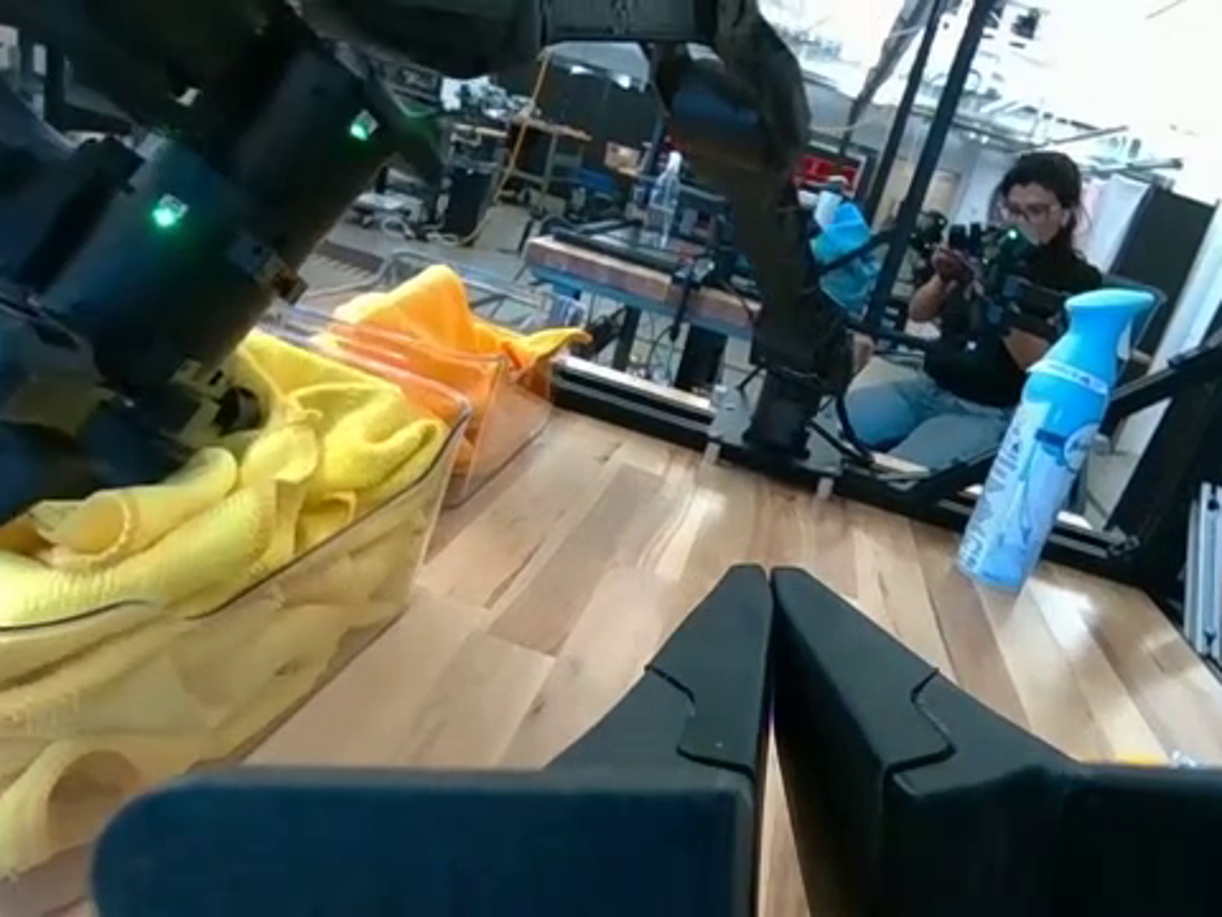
At full length, the bottle @ (x=1042, y=454) measures close to 245 millimeters.
The real width of the bottle @ (x=1042, y=454) is roughly 57 millimeters.
As for the yellow towel @ (x=42, y=717) and the bottle @ (x=1042, y=454), the farther away is the bottle.
